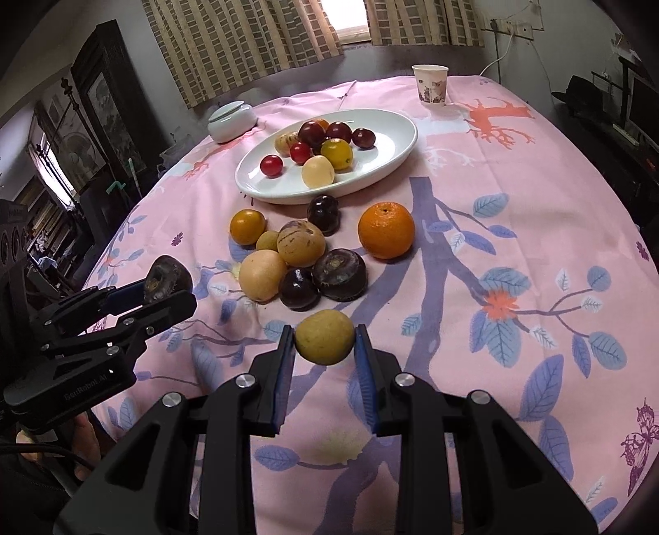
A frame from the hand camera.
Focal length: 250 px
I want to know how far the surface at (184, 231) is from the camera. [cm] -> about 33.7 centimeters
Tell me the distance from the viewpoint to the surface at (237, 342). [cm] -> about 18.9 centimeters
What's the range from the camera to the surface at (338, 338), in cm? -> about 10.9 centimeters
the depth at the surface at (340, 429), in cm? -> about 12.9 centimeters
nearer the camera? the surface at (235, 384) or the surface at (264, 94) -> the surface at (235, 384)
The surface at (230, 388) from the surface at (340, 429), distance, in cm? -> about 9.1 centimeters
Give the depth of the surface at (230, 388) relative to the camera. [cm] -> about 7.0 centimeters
